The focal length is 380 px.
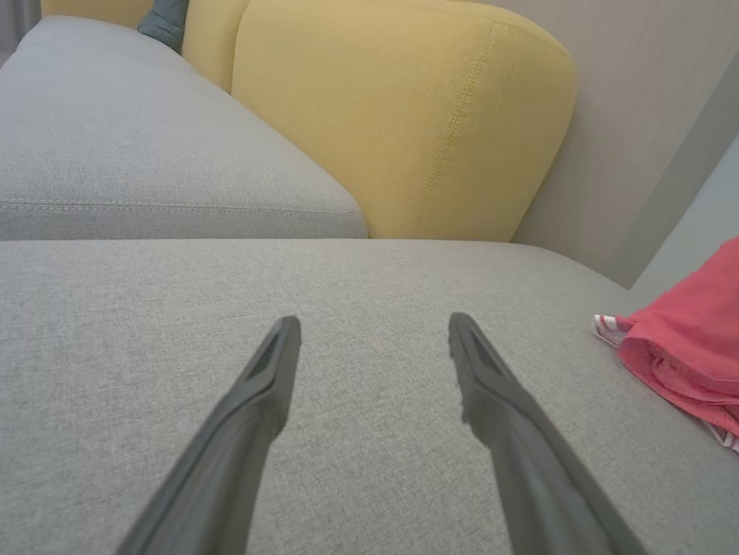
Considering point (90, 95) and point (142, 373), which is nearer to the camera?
point (142, 373)

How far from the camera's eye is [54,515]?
0.12m

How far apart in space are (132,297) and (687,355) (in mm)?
430

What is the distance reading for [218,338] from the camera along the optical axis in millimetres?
217

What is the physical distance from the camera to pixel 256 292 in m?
0.27

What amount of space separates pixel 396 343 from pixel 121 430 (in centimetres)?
16.3

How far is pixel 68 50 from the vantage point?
3.269 ft

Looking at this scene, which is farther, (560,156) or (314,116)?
(314,116)

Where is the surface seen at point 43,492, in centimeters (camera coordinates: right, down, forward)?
(-11.8, 7.7, 12.7)

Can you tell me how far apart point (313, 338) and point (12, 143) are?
0.47m

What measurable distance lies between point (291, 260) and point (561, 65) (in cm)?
58.3

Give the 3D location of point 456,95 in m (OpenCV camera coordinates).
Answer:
(0.129, -0.269, 0.564)

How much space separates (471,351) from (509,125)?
611mm

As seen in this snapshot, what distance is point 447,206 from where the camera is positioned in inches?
25.24

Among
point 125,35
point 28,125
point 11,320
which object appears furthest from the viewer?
point 125,35

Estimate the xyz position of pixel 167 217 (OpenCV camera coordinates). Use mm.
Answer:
(-244, -72, 455)

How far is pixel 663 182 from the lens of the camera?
641mm

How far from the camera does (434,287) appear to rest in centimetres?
35.3

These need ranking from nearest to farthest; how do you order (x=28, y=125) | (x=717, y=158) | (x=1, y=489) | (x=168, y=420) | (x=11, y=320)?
(x=1, y=489) → (x=168, y=420) → (x=11, y=320) → (x=28, y=125) → (x=717, y=158)

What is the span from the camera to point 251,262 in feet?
1.03

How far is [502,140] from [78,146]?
23.53 inches

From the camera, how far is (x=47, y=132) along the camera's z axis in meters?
0.47

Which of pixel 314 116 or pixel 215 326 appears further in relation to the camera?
pixel 314 116
